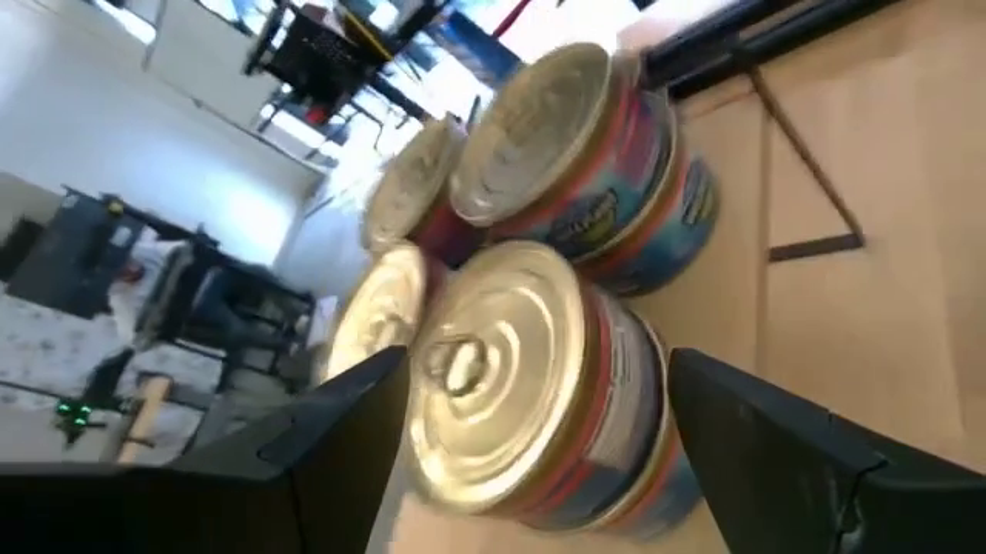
Is the canned-seafood tin at (535, 413) less than 7.8 cm from the gripper's fingertips? (yes/no) Yes.
The can at (566, 153), relative to the gripper: left side or right side? Right.
how far ahead along the gripper direction is the pale lid at (498, 351) Approximately 4.5 cm.
Vertically, in the gripper's view, how far is the can at (566, 153) from the jaws' center line? Up 3.9 cm.
How far forward along the tool axis does the can at (566, 153) sit relative to the gripper's fingertips? Approximately 7.9 cm.
Where is the pale lid at (498, 351) left-right relative to the gripper fingers, and how far? Left 1.0 cm.
